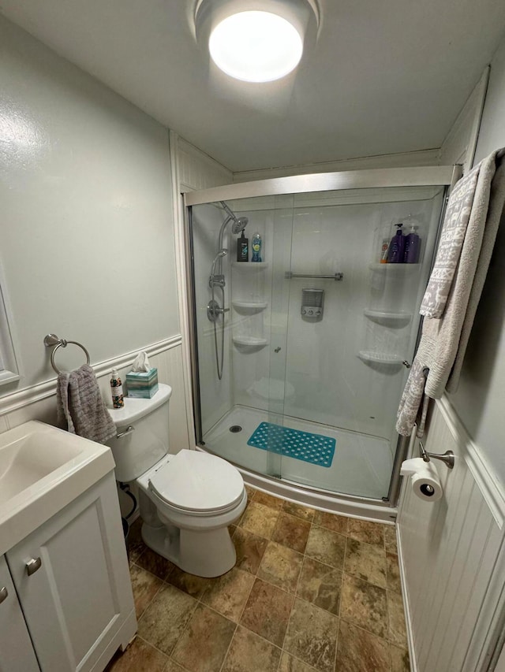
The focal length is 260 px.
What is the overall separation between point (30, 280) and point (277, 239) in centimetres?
157

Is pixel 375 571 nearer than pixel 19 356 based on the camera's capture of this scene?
No

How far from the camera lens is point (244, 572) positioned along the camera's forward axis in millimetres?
1312

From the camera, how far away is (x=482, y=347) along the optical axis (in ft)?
2.55

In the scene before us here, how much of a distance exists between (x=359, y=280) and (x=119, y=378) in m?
1.82

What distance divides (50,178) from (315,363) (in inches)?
81.8

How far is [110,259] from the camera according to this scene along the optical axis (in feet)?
4.15

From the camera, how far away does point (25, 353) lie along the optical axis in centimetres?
98

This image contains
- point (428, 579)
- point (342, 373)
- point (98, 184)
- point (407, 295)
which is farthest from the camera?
point (342, 373)

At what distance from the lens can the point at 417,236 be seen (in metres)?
1.69

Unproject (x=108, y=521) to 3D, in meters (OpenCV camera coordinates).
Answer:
(-0.48, 0.62, 0.88)

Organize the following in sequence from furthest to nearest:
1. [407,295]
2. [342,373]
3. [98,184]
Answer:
1. [342,373]
2. [407,295]
3. [98,184]

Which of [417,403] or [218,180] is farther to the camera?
[218,180]

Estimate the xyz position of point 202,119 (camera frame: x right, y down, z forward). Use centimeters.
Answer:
(-27, -117, 142)

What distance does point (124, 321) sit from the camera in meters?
1.37

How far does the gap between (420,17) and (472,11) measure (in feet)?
0.47

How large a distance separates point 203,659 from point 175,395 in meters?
1.21

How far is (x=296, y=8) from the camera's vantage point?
773 millimetres

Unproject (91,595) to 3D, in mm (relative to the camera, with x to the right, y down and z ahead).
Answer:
(-522, 846, 855)

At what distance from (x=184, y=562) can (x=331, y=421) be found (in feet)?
4.93

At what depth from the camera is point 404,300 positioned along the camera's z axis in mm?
1892

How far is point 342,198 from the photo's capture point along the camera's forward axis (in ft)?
6.24

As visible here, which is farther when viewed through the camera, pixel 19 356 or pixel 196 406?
pixel 196 406
